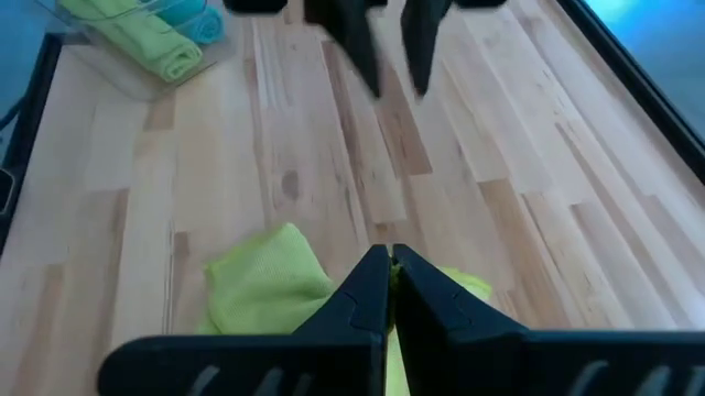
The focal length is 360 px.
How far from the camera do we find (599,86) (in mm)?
489

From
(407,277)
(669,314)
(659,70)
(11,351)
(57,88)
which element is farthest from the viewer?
(659,70)

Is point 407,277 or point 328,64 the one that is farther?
point 328,64

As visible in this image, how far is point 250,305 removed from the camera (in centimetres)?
29.3

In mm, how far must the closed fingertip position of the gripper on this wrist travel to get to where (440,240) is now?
250

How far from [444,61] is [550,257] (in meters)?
0.290

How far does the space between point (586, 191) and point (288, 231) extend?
327 millimetres

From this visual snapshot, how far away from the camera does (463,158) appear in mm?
402

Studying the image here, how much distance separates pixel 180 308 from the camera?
29.4 cm

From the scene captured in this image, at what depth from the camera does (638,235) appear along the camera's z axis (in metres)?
0.371

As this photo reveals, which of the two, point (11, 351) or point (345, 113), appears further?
point (345, 113)

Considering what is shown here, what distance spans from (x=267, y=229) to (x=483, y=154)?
25.2cm

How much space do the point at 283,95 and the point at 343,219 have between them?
0.589 feet

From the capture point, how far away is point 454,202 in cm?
37.1

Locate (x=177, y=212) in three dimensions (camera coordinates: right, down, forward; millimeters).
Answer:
(-170, 13, 337)

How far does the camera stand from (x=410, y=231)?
0.350 meters

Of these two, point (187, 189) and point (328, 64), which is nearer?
point (187, 189)

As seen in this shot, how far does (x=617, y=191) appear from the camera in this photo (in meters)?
0.399

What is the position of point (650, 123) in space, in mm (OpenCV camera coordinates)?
(381, -99, 461)

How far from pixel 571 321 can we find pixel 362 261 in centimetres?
30.9

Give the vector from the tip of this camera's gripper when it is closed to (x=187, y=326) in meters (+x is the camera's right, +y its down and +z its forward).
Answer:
(-0.148, 0.084, 0.178)

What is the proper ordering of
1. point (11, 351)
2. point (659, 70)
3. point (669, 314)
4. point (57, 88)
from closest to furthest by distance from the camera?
point (11, 351), point (669, 314), point (57, 88), point (659, 70)

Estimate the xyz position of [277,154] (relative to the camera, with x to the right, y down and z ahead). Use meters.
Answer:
(-0.086, -0.048, 0.382)

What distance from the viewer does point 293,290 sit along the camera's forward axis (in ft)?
0.984

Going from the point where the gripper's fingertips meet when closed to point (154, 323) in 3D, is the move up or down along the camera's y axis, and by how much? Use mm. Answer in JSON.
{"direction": "down", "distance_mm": 82}

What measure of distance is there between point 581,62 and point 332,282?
1.583ft

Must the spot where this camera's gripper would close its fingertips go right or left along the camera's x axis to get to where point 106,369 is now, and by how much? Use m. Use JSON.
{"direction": "left", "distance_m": 0.036}
